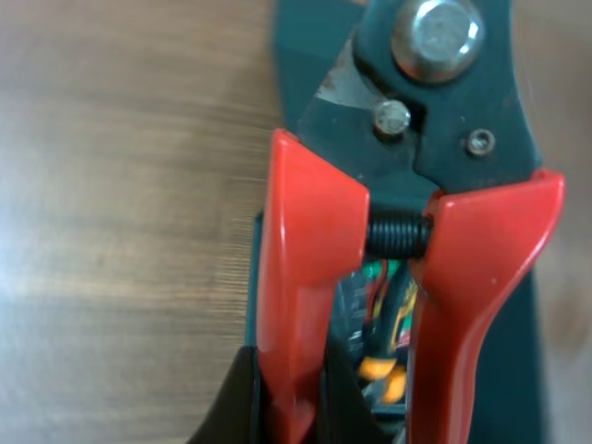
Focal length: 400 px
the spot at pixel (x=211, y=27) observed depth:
34 cm.
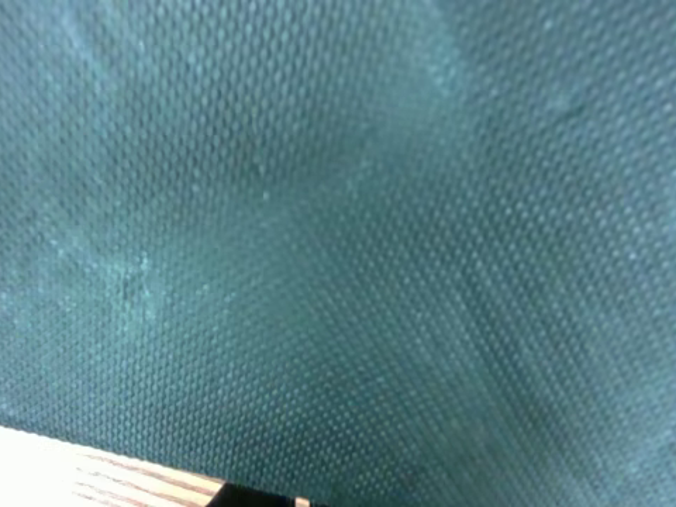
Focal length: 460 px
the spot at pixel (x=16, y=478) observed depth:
17 cm.
